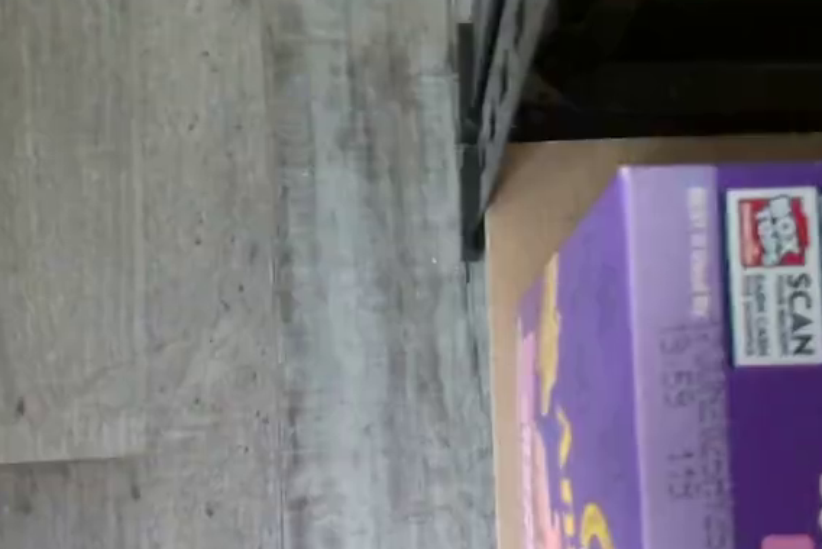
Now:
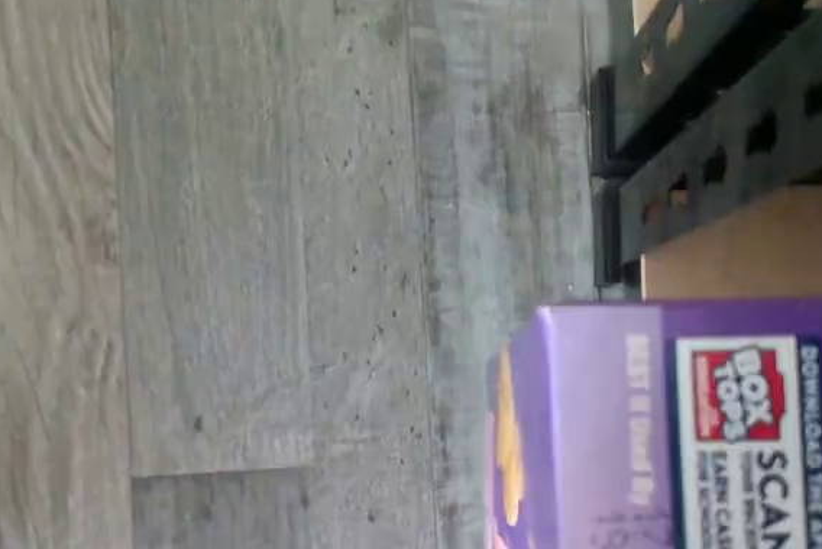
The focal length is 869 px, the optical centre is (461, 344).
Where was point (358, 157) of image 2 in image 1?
[205, 120]
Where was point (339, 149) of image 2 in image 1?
[184, 112]
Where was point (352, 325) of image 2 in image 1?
[194, 299]
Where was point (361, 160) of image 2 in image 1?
[208, 123]
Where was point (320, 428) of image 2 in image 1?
[155, 412]
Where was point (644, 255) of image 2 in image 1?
[489, 211]
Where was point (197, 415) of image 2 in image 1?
[20, 397]
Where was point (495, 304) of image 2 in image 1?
[353, 279]
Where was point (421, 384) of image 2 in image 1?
[270, 364]
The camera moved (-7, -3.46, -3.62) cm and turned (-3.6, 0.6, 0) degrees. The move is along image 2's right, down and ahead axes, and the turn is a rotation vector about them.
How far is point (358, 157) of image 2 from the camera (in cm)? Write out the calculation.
Same point in image 1: (205, 120)
Lens distortion: small
Corrected for the turn = (205, 120) rotated by (3.6, -0.6, 0) degrees = (190, 60)
Shift in x = 190 - 358 = -168 px
Pixels from centre = 190 - 461 = -271 px
Depth = (focal length × move right - pixels from centre × move ahead) / shift = (869 × (-7) - (-271) × (-3.62)) / (-168) = (-6083 - 981.02) / (-168) = -7064.02 / (-168) = 42.0 cm
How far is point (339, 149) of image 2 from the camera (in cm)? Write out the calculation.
Same point in image 1: (184, 112)
Lens distortion: small
Corrected for the turn = (184, 112) rotated by (3.6, -0.6, 0) degrees = (169, 52)
Shift in x = 169 - 339 = -170 px
Pixels from centre = 169 - 461 = -292 px
Depth = (focal length × move right - pixels from centre × move ahead) / shift = (869 × (-7) - (-292) × (-3.62)) / (-170) = (-6083 - 1057.04) / (-170) = -7140.04 / (-170) = 42.0 cm
